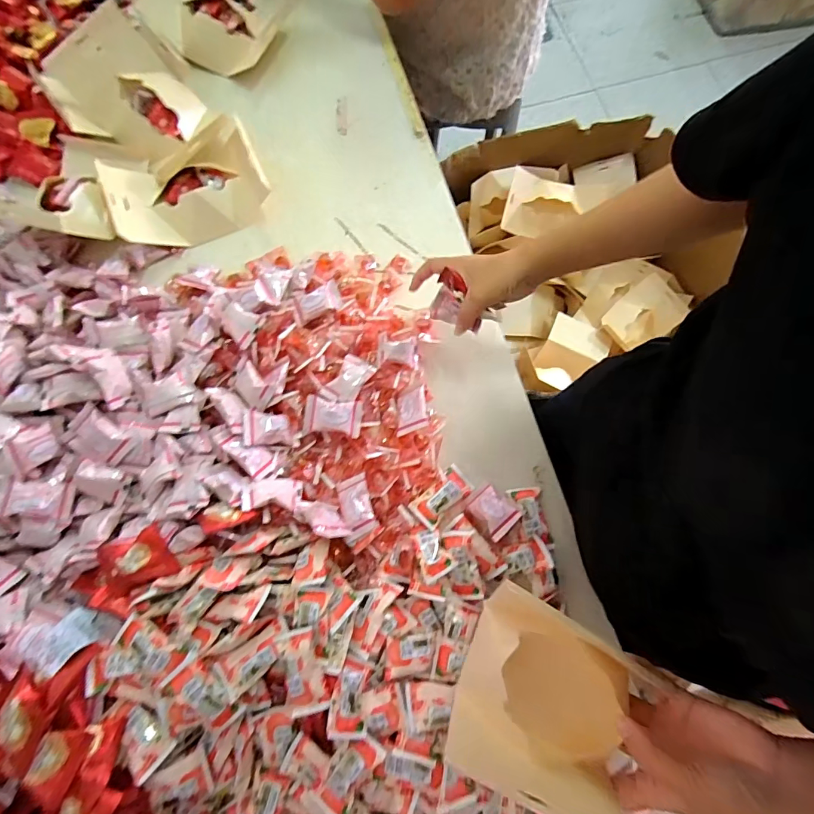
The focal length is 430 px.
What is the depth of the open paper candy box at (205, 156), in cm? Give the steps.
Edges: (110, 220), (259, 164)
Physical span ≈ 22.0 cm
Span in the image = √((259 − 110)² + (220 − 164)²) = 159 px
Distance = focal length × physical span / span in the image = 430 × 22.0 / 159 = 59.5 cm
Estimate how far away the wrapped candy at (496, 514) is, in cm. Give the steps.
Edges: (471, 493), (511, 529)
Physical span ≈ 6.1 cm
Span in the image = √((511 − 471)² + (529 − 493)²) = 54 px
Distance = focal length × physical span / span in the image = 430 × 6.1 / 54 = 48.6 cm
